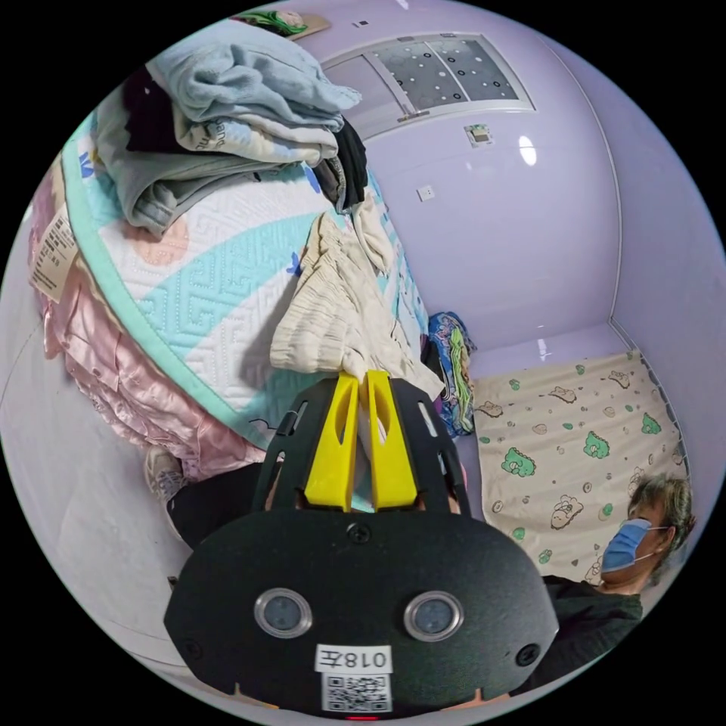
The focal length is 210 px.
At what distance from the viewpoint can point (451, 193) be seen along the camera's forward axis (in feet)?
4.518

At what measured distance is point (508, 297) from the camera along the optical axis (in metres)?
1.950

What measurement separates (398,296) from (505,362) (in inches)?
73.17

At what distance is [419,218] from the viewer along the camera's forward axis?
5.282 feet

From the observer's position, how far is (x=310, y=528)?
48 mm

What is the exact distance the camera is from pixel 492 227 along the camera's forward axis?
4.905 feet

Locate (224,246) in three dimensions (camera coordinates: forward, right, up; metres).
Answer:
(0.202, -0.172, 0.151)

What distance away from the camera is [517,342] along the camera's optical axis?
2317mm

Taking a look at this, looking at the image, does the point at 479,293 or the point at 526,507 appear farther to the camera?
the point at 479,293

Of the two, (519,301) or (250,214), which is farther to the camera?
(519,301)

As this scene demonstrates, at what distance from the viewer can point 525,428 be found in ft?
5.141

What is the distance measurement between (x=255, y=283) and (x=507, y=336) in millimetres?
2827

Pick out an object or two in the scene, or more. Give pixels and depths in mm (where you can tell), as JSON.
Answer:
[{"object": "person", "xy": [628, 551]}, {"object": "quilt", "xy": [219, 265], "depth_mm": 199}, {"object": "pants", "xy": [345, 318]}]

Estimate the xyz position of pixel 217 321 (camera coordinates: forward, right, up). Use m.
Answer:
(0.204, -0.168, 0.054)

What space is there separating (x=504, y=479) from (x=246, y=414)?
195.4 cm

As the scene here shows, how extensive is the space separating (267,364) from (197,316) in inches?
4.30

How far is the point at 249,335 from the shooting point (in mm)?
242
